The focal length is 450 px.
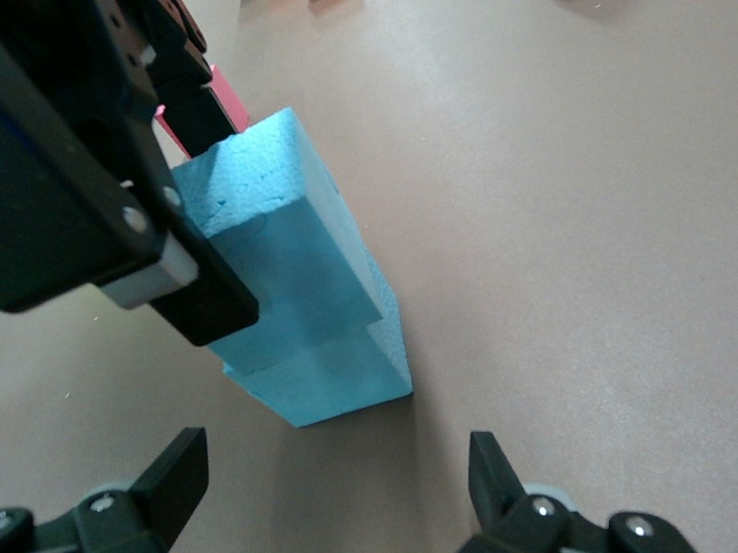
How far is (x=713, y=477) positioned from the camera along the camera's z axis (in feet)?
0.483

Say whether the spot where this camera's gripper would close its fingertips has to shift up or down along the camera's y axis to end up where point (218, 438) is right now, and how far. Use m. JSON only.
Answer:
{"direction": "down", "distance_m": 0.025}

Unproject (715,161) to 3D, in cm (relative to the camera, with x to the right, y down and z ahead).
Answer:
(17.2, -5.8, 22.1)

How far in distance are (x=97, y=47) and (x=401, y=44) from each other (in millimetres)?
387

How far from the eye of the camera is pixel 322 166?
0.541 feet

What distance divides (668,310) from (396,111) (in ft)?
0.847

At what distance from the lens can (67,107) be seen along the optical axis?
4.23 inches

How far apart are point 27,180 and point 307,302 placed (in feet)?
0.281

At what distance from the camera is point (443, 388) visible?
0.667 ft

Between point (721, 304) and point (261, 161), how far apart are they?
187 mm

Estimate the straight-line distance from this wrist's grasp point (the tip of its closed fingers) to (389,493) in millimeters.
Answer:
40

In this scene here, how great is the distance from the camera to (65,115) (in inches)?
4.21

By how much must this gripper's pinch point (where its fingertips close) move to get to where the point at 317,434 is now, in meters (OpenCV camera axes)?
(-0.015, 0.015, 0.050)

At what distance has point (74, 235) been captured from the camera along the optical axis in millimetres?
88

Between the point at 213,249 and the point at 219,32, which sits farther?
the point at 219,32

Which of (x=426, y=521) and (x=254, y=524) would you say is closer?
(x=426, y=521)

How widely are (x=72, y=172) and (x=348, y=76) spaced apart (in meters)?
0.401

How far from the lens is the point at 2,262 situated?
0.087 metres

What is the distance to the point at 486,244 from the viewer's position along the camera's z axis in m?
0.245

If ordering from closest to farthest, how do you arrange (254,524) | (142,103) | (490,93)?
(142,103) < (254,524) < (490,93)

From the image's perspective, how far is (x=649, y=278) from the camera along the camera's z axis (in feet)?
0.648

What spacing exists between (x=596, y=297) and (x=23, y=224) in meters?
0.206

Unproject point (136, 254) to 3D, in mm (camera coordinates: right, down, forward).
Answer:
(-50, -5, 95)

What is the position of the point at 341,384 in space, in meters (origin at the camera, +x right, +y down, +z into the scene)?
(-0.013, 0.046, 0.194)

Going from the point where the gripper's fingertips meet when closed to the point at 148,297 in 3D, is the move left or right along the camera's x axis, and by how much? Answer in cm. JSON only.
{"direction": "left", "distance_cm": 4.4}

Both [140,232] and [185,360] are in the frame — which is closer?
[140,232]

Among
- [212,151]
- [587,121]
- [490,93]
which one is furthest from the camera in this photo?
[490,93]
